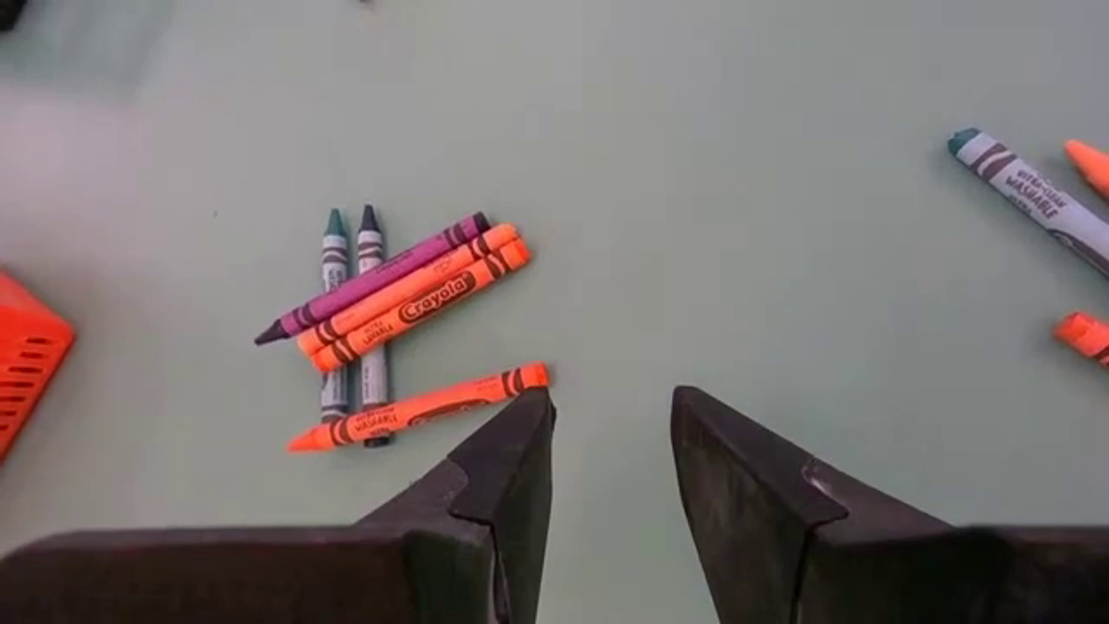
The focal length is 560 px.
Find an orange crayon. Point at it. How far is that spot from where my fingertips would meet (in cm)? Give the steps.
Where the fingertips would meet: pixel (611, 415), depth ≈ 11.0 cm
Orange crayon: pixel (416, 408), depth ≈ 18.1 cm
Forward = object depth − fingertip depth = 18.1 − 11.0 = 7.1 cm
Right of the fingertips ≈ -5.6 cm
Down from the fingertips ≈ 1.0 cm
Total distance = √(forward² + right² + down²) = √(7.1² + (-5.6)² + 1.0²) = 9.1 cm
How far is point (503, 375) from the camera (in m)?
0.180
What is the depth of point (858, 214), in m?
0.167
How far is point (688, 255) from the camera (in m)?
0.180
